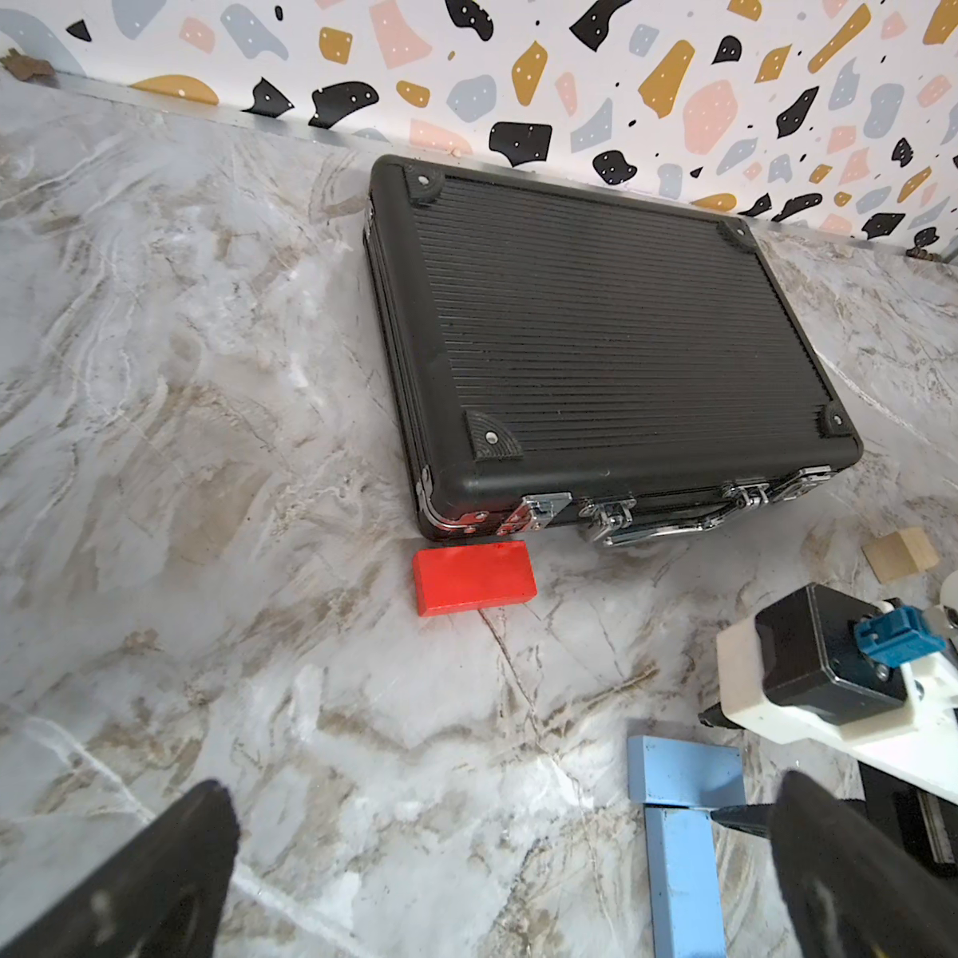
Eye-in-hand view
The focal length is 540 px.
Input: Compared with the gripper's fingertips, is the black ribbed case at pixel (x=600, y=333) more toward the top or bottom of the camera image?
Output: top
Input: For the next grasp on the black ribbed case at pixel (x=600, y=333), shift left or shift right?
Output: right
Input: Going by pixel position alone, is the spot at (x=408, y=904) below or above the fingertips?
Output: below
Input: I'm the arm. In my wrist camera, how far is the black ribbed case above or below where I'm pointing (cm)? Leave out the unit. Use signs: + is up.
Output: 2.7
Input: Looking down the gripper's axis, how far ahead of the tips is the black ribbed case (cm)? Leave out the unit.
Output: 25.2
